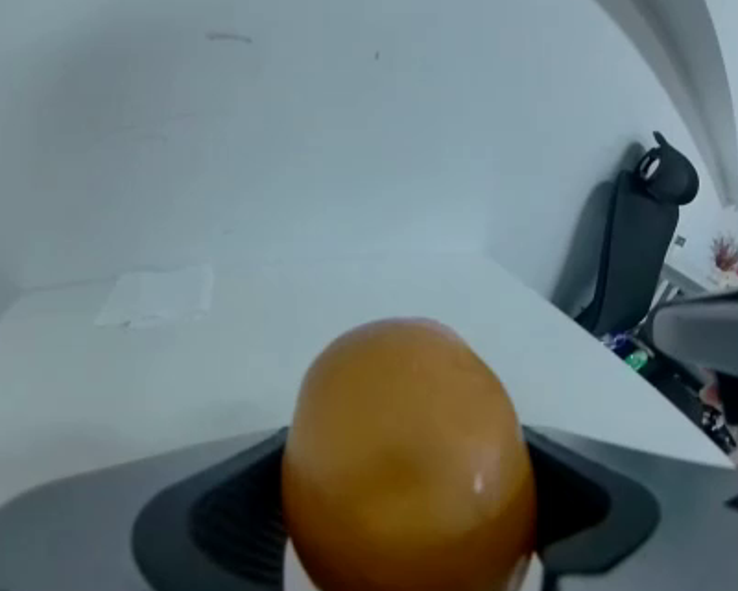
the spot at pixel (390, 235) depth (from camera):
44 centimetres
proximity winner the spot at pixel (478, 67) vs the spot at pixel (259, 84):
the spot at pixel (259, 84)
farther object (the spot at pixel (159, 218) | the spot at pixel (388, 403)):
the spot at pixel (159, 218)
